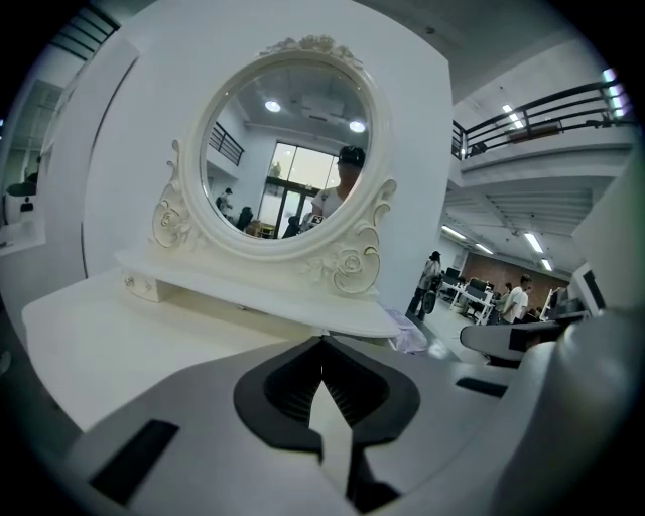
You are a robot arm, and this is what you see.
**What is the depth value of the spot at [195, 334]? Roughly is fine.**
Maybe 0.24 metres.

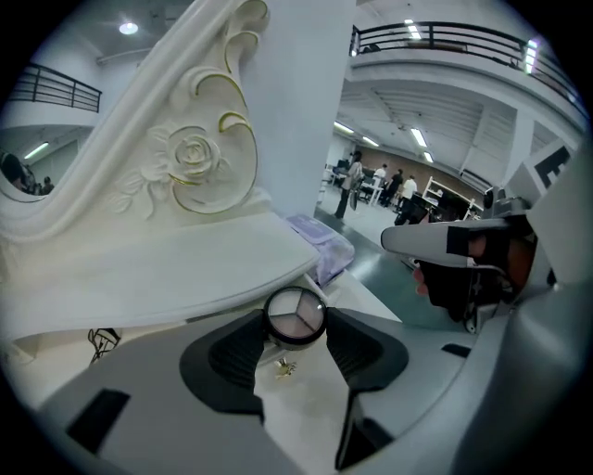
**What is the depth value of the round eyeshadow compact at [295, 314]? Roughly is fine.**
Maybe 0.09 metres.

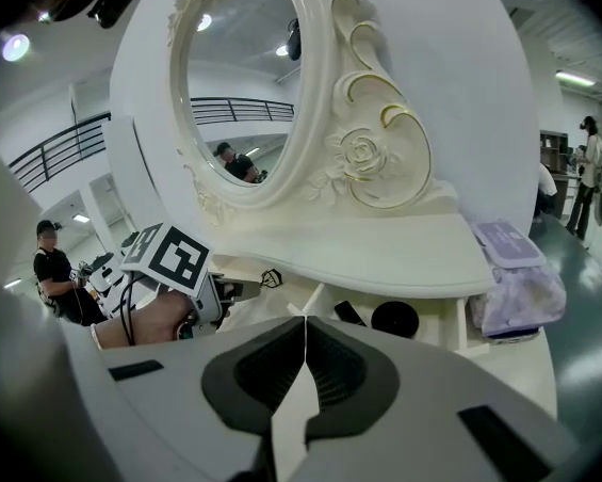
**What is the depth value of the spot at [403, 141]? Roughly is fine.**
Maybe 0.16 metres.

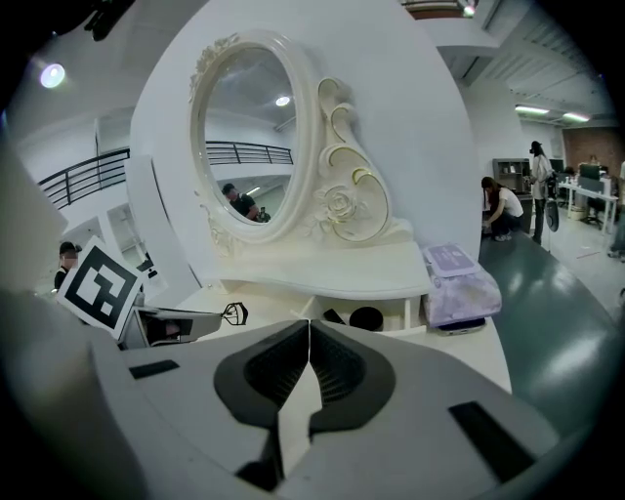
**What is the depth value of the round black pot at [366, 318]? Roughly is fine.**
Maybe 0.20 metres.

